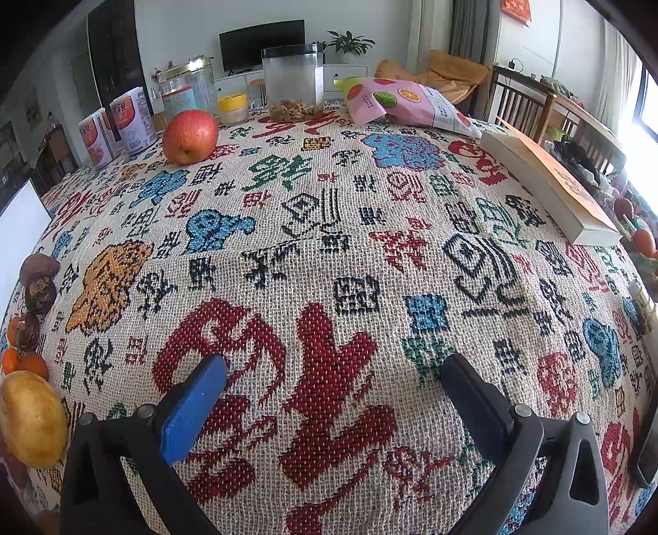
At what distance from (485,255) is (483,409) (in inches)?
4.08

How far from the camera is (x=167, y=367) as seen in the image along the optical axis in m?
0.107

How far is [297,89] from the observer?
267mm

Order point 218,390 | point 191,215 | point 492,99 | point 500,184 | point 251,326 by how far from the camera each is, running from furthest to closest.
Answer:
1. point 492,99
2. point 500,184
3. point 191,215
4. point 251,326
5. point 218,390

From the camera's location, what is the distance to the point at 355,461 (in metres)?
0.085

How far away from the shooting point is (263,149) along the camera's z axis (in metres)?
0.242

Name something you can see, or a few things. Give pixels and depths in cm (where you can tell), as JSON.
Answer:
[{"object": "book", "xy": [551, 185]}, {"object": "red apple", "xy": [189, 136], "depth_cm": 19.8}, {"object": "pink snack bag", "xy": [403, 105], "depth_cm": 25.5}]

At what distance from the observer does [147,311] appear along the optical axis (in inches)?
4.96

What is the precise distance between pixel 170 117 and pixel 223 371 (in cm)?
40.7

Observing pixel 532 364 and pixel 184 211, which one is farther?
pixel 184 211

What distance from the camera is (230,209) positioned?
0.583ft

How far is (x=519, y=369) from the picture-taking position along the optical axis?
10.3 cm

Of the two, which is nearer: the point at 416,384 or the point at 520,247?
the point at 416,384

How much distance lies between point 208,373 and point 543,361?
0.175 meters

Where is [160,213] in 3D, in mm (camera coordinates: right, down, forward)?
(-154, -63, 183)

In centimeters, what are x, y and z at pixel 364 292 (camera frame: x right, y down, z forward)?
(1.6, 0.5, 13.2)

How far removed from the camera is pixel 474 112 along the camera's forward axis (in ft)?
5.276

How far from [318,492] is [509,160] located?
1.172ft
